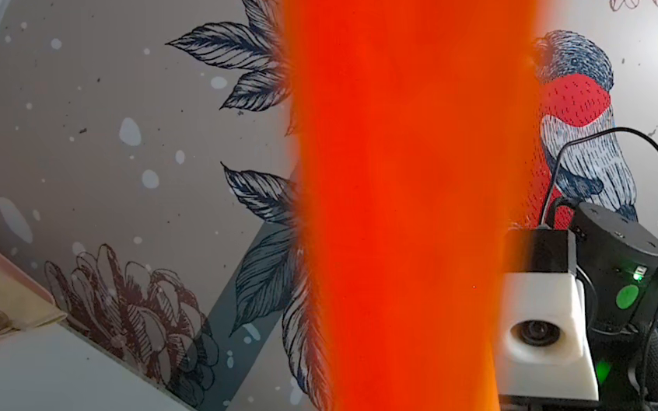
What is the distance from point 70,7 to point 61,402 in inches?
17.56

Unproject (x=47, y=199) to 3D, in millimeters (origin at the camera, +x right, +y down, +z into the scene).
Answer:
(-357, -13, 843)

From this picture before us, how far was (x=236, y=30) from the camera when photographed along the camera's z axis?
708 mm

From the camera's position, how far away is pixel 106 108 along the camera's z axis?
30.90 inches

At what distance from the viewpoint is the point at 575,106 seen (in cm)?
60.1

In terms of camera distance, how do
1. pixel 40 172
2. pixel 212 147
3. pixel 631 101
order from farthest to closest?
pixel 40 172 > pixel 212 147 > pixel 631 101

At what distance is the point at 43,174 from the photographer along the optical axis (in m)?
0.835

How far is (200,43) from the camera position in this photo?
726 mm

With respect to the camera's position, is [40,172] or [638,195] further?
[40,172]

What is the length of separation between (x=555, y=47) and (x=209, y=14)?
1.432ft

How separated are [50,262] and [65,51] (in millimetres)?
274

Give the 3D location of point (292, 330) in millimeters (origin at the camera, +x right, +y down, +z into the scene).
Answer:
(-40, 161, 786)

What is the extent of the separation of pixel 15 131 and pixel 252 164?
31.7 centimetres

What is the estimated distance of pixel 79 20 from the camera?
767mm

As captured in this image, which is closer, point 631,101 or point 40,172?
point 631,101

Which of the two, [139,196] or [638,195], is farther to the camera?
[139,196]

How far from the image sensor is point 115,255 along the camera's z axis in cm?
83.4

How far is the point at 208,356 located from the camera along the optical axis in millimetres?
832

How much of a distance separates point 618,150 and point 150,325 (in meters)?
0.681

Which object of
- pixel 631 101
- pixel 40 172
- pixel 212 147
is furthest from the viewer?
pixel 40 172

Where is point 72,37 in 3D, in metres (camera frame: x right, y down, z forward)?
(-0.309, -0.204, 0.775)

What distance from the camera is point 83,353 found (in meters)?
0.787

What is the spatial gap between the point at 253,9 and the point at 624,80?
47.3 cm
